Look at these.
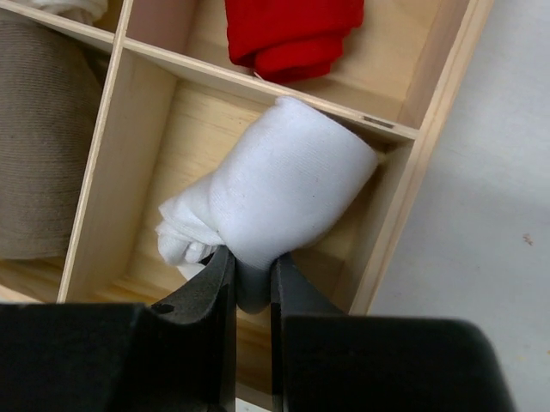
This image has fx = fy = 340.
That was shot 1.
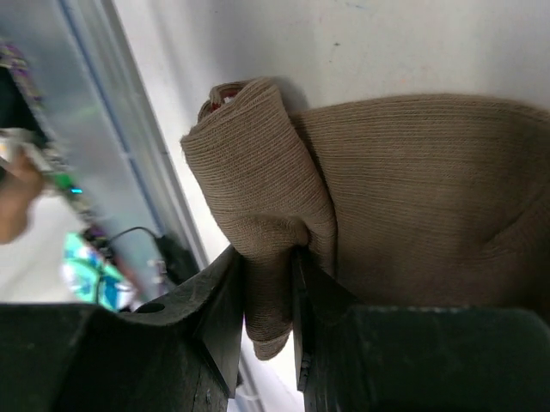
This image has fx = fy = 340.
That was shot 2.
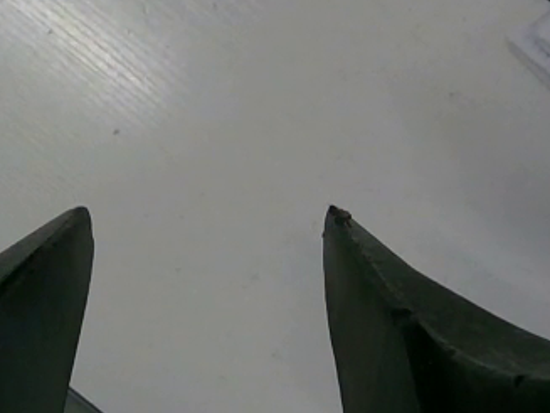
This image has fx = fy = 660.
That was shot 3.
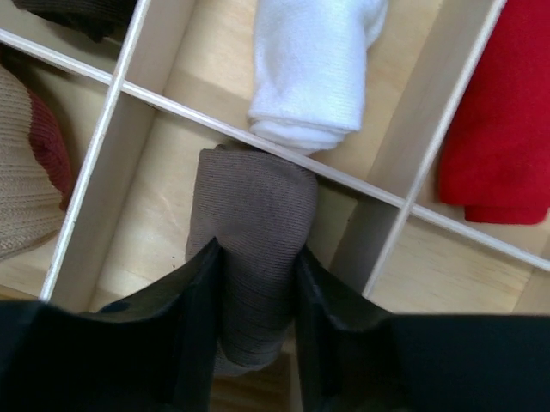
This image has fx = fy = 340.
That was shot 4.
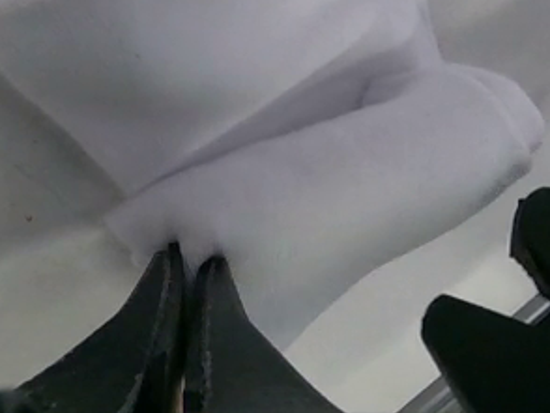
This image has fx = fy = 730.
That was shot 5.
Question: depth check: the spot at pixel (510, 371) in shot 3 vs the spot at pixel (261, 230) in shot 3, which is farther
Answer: spot at pixel (261, 230) in shot 3

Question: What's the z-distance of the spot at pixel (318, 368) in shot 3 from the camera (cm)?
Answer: 34.6

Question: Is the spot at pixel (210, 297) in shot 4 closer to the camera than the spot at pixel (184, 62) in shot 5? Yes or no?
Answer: Yes

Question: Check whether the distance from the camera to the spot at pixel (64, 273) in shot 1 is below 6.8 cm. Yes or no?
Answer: No

